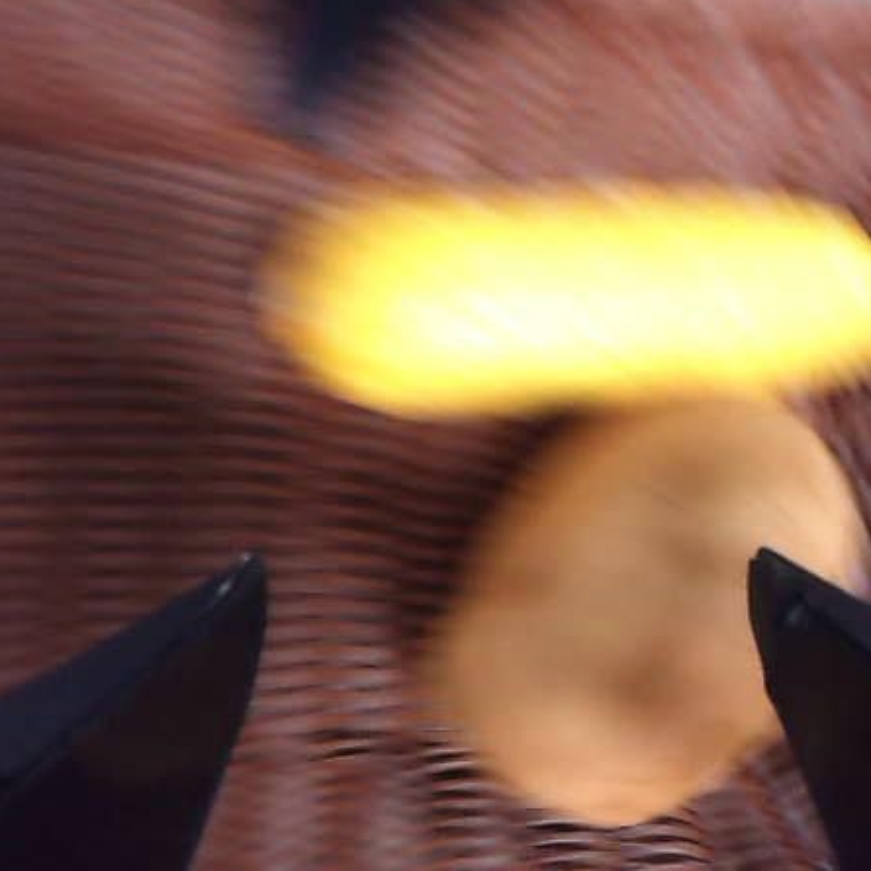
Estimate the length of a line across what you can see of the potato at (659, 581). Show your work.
Physical size ~ 9.6 cm
Endpoints: (534, 805), (762, 399)
Size in pixels = sqrt((762 - 534)**2 + (805 - 399)**2) = 466 px
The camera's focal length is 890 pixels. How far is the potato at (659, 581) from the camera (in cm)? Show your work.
Depth = focal length * physical size / size in pixels = 890 * 9.6 / 466 = 18.3 cm
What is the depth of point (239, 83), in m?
0.193
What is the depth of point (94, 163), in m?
0.192
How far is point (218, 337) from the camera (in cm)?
19.3
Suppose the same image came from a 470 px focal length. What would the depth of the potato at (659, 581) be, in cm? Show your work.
Depth = focal length * physical size / size in pixels = 470 * 9.6 / 466 = 9.7 cm
